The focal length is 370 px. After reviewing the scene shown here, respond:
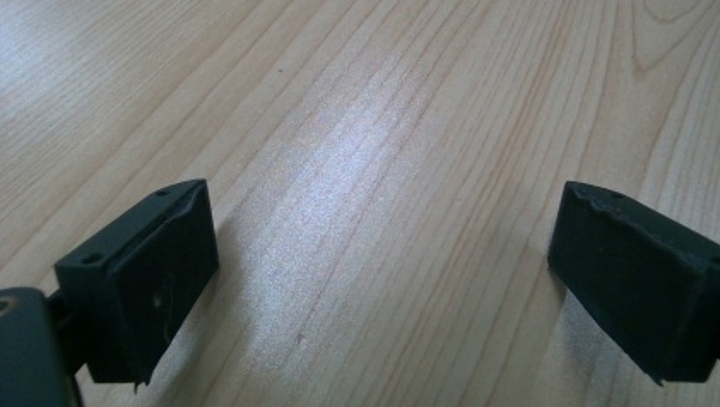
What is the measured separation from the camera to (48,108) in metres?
0.11

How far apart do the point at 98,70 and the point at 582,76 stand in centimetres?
16.2

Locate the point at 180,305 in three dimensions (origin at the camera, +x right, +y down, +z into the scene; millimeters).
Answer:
(-36, 20, 74)

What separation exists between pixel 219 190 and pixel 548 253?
9.2 centimetres

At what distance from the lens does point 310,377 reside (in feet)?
0.28

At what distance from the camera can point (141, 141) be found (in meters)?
0.11

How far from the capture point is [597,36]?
0.13 metres

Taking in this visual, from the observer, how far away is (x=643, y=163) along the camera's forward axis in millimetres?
112

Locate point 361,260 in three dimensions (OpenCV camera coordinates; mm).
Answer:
(0, 15, 98)

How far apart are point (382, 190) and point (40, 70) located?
0.391ft

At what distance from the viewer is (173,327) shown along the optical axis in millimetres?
72

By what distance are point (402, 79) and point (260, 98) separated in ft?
0.15

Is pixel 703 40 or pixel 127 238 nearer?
pixel 127 238

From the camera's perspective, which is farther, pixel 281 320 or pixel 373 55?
pixel 373 55

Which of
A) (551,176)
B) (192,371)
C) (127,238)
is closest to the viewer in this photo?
(127,238)

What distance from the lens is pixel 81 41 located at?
0.411 feet

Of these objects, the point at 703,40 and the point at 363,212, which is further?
the point at 703,40

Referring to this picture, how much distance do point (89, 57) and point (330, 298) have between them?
4.52 inches

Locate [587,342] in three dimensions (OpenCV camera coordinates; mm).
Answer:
(56, 34, 91)

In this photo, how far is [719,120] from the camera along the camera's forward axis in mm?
119

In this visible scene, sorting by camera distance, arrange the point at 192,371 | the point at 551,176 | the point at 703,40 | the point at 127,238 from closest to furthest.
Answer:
1. the point at 127,238
2. the point at 192,371
3. the point at 551,176
4. the point at 703,40

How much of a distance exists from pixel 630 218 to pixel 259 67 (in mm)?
111

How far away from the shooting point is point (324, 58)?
0.12 metres
